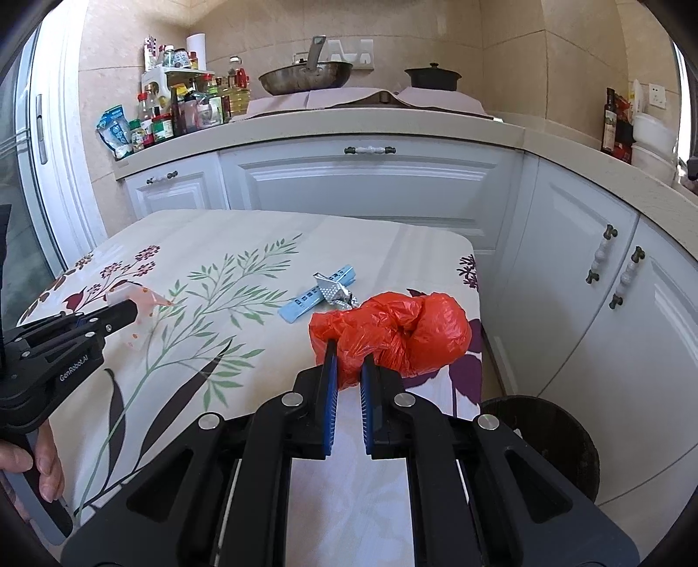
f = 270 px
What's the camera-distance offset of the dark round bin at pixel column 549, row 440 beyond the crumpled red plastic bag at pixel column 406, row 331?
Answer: 0.162 m
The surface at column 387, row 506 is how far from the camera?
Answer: 0.112 m
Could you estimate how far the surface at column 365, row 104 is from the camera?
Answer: 0.551 m
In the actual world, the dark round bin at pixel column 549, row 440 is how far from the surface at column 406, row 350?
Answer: 0.410 m
